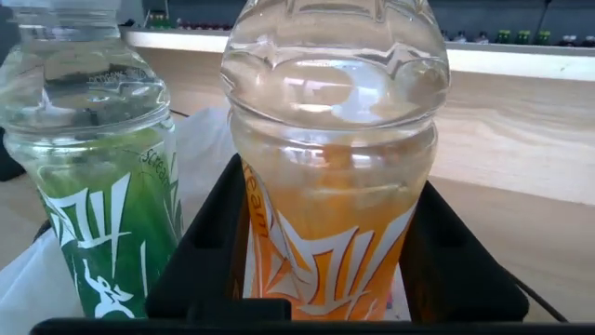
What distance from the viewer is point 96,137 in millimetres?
120

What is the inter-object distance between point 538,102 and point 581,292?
0.23 metres

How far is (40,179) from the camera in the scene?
4.83 inches

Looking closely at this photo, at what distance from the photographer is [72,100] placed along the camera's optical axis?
11.1 centimetres

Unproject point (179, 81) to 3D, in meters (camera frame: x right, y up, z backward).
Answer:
(-0.220, 0.165, -0.591)

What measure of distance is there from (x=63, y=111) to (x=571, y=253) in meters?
0.44

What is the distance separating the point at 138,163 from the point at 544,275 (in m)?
0.36

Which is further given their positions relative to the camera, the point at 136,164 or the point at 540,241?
the point at 540,241

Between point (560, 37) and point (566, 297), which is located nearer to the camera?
point (566, 297)

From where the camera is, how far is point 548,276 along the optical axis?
0.949ft

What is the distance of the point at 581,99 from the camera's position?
0.37 meters

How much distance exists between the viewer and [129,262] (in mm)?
156

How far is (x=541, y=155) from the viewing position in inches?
16.08

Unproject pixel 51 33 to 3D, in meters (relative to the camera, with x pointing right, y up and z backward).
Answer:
(-0.088, 0.048, -0.111)

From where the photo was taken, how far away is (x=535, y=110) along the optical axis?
1.280 feet

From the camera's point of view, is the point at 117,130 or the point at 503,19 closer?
the point at 117,130

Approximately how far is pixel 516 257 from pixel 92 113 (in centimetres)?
38.0
